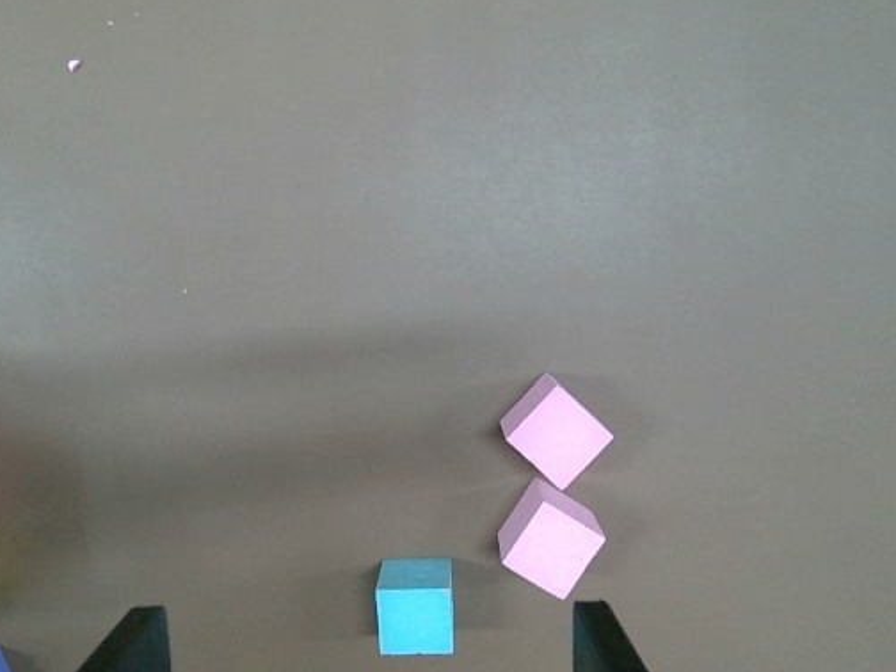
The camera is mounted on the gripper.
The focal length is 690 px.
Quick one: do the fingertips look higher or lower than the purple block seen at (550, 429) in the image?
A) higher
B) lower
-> B)
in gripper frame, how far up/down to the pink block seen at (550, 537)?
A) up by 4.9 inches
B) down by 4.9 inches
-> B)
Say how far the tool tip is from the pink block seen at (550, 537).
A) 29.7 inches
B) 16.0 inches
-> B)
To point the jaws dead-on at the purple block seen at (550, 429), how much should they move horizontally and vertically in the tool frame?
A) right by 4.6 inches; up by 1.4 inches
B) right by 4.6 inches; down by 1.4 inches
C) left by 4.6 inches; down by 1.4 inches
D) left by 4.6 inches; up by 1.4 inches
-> B)
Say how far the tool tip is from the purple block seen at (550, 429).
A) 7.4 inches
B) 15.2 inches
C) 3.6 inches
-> B)
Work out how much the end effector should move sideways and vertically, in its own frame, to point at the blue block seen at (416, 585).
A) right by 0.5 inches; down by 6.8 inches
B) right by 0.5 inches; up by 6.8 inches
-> A)
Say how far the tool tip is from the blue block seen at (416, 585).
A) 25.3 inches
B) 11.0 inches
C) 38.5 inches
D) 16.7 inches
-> D)
